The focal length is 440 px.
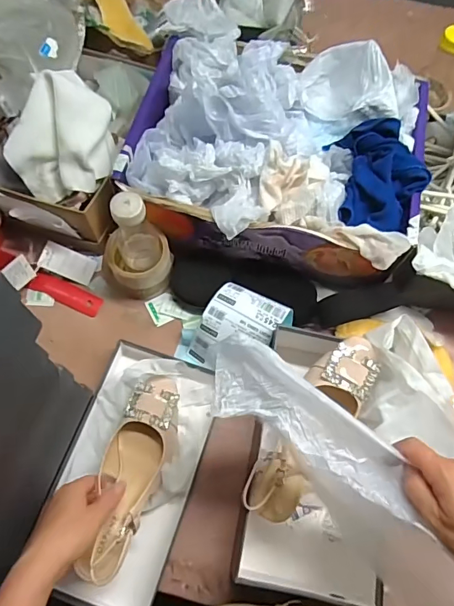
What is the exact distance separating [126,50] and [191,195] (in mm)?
329

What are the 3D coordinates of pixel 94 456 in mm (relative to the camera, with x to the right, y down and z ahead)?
(-174, 202, 577)

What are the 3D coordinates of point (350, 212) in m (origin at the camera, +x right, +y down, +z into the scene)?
(0.162, -0.119, 0.578)

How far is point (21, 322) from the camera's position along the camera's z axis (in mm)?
330

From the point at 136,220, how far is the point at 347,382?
0.321 m

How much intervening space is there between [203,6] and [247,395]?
0.589 metres

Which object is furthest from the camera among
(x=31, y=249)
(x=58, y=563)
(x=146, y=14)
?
(x=146, y=14)

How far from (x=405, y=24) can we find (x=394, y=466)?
0.961 metres

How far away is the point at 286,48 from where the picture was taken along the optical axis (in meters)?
0.680

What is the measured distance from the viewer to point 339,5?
100.9 centimetres

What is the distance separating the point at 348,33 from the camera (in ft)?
3.362

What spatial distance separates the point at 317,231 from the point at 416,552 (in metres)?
0.369

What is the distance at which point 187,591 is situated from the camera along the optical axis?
524mm

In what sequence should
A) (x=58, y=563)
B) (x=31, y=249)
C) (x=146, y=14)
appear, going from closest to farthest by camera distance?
(x=58, y=563) → (x=31, y=249) → (x=146, y=14)

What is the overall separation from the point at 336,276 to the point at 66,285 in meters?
0.414

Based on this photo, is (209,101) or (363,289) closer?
(209,101)

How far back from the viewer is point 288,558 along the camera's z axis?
1.831ft

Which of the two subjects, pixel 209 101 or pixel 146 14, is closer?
pixel 209 101

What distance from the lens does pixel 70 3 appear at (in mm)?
711

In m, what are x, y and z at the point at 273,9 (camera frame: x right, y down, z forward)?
(0.084, -0.530, 0.796)

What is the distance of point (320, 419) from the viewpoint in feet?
1.352

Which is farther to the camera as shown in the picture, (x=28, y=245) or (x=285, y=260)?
(x=28, y=245)

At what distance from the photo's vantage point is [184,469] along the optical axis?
55.3cm
